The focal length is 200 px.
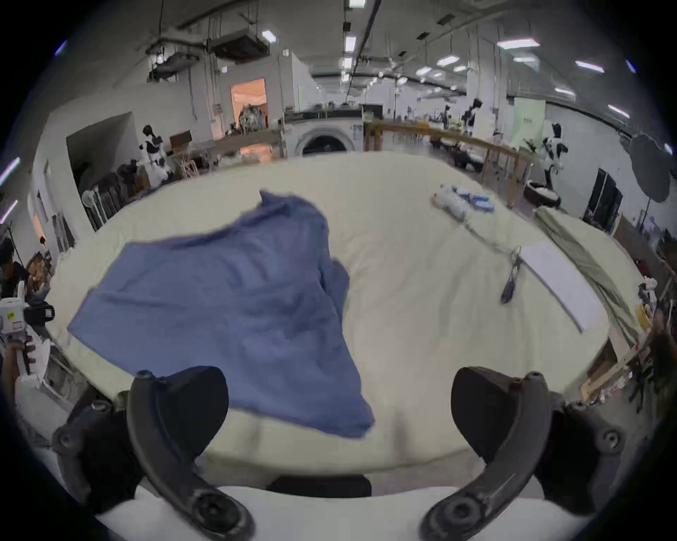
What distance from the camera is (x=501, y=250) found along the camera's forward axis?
0.32m

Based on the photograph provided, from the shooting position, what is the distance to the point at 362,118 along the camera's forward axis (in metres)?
1.19

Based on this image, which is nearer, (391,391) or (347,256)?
(391,391)

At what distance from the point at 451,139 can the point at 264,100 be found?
6.03m

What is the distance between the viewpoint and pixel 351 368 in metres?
0.19

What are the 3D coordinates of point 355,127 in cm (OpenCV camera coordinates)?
(12.1, -104.2, 122.0)

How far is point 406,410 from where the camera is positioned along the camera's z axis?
0.513ft

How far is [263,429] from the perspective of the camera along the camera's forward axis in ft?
0.49

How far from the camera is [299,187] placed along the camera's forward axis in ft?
2.05

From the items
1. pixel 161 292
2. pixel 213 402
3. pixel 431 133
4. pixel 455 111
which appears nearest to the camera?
pixel 213 402

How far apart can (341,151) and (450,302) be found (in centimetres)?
147.5

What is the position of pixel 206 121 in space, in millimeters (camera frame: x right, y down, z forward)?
(-3786, -4280, 3840)

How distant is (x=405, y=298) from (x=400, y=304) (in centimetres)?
1.3

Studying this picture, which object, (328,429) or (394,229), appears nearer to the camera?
(328,429)

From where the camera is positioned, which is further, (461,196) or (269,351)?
(461,196)

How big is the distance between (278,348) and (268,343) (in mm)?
14

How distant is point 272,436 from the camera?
14.4 centimetres

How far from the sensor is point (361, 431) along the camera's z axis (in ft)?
0.47

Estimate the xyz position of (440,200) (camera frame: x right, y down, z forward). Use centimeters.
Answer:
(26.0, -18.0, 45.1)

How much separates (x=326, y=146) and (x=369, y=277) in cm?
141.9

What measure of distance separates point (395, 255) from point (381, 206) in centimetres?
19.8

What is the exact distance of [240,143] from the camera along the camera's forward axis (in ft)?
4.27

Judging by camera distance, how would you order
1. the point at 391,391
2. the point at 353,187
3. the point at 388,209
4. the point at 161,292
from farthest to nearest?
the point at 353,187
the point at 388,209
the point at 161,292
the point at 391,391
